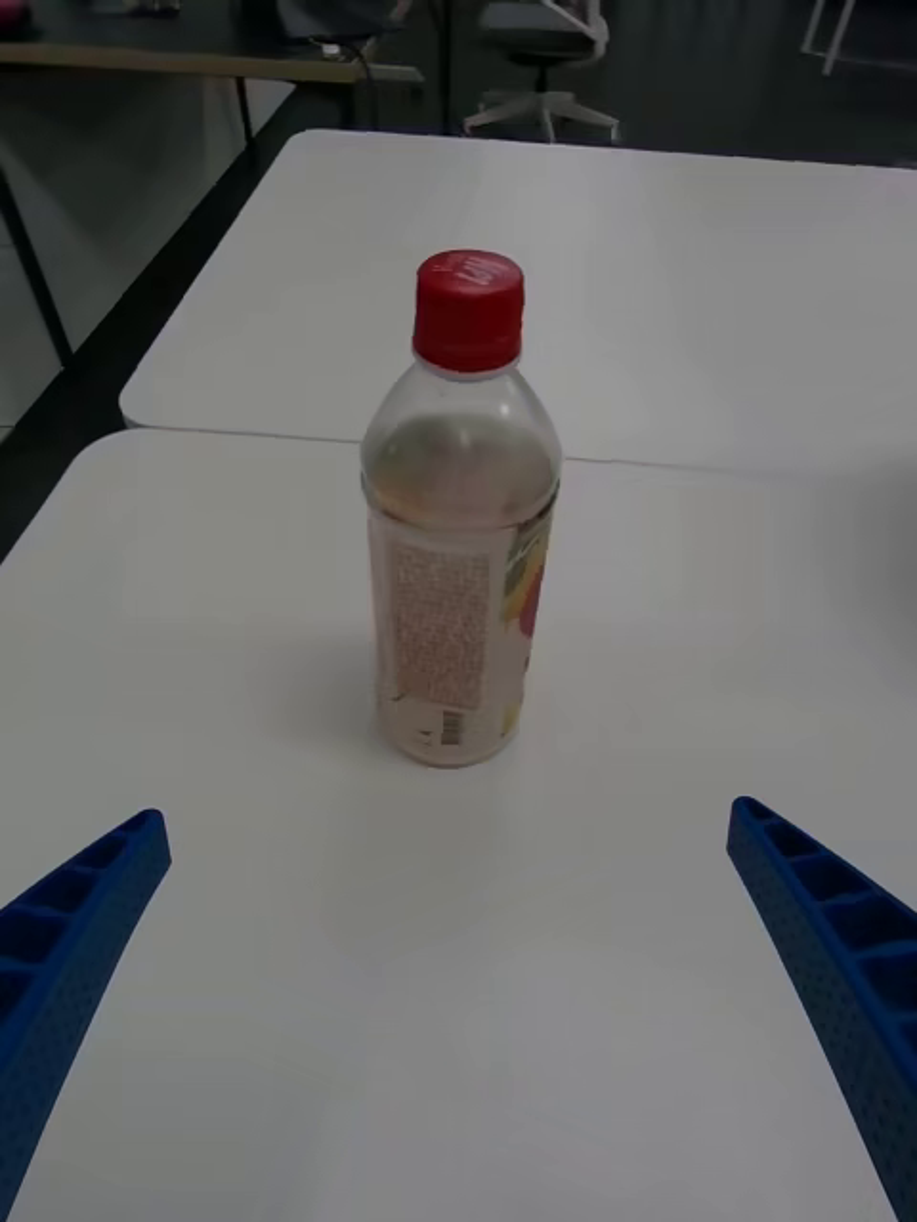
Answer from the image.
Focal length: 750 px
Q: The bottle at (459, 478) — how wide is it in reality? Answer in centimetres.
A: 5.9cm
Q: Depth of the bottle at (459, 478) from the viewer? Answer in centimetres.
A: 22.6cm
